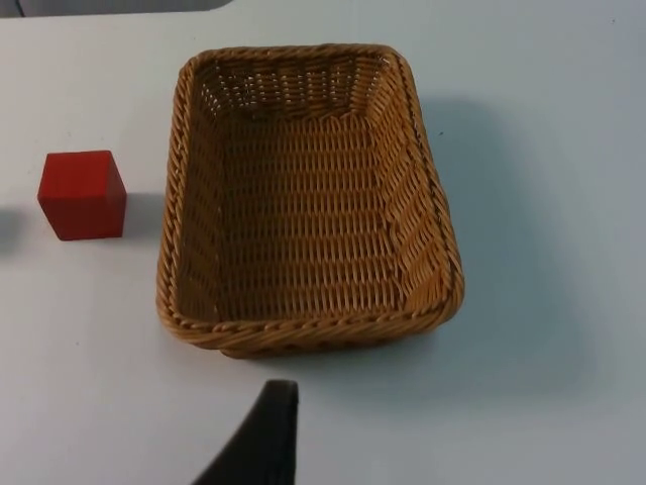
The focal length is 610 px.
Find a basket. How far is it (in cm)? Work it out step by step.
Position in the image: (173, 254)
Endpoints: (165, 205), (446, 196)
Size in pixels = √((446 − 165)² + (205 − 196)²) = 281 px
Actual size ≈ 20.6 cm
Distance = focal length × actual size / size in pixels = 610 × 20.6 / 281 = 44.7 cm
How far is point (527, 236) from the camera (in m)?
0.514
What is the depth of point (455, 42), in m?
0.677
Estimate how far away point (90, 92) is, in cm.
62.5
